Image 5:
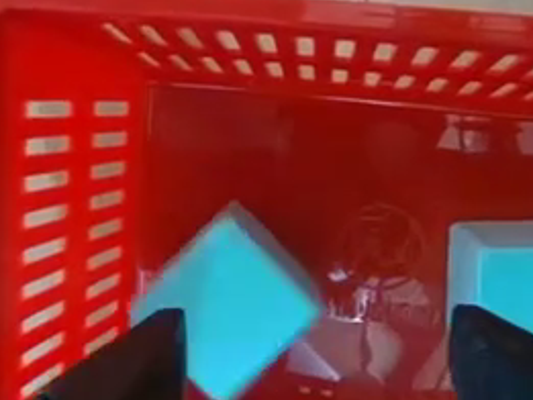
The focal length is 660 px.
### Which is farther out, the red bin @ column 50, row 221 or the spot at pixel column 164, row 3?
the red bin @ column 50, row 221

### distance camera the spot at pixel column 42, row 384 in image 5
approximately 134 millimetres

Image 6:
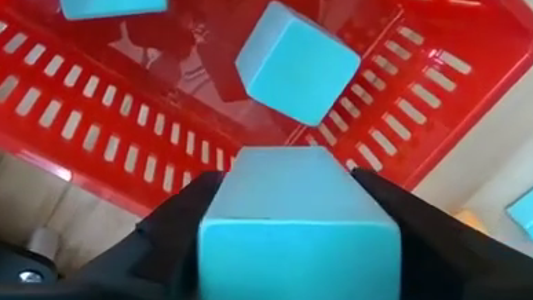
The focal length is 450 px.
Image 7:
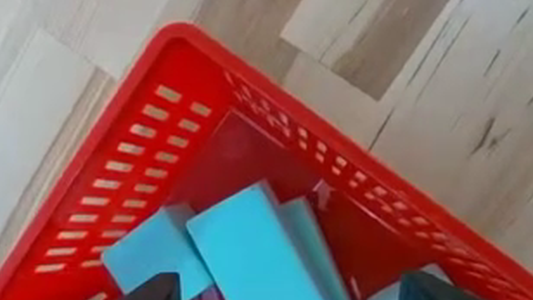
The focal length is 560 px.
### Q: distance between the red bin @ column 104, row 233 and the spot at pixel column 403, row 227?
approximately 105 millimetres

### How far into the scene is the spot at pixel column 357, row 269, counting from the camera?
approximately 203 millimetres

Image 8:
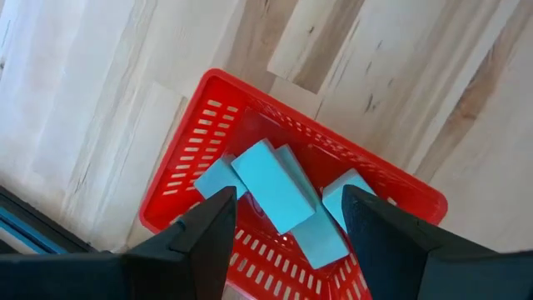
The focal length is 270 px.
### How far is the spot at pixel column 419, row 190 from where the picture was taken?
approximately 141 millimetres

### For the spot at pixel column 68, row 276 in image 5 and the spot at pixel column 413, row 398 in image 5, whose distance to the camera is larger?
the spot at pixel column 413, row 398 in image 5

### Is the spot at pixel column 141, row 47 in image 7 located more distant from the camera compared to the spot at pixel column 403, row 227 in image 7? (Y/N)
Y

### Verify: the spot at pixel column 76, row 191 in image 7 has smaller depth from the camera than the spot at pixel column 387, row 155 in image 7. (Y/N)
Y

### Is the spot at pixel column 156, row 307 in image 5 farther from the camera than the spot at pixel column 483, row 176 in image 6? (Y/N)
N

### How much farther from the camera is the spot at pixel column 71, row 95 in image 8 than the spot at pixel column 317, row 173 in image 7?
45 millimetres

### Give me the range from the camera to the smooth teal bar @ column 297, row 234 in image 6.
approximately 66 millimetres

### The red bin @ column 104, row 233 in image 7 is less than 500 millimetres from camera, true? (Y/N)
Y

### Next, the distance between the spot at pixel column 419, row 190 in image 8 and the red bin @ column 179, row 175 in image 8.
approximately 149 millimetres

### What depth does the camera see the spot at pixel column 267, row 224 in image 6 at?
approximately 66 millimetres

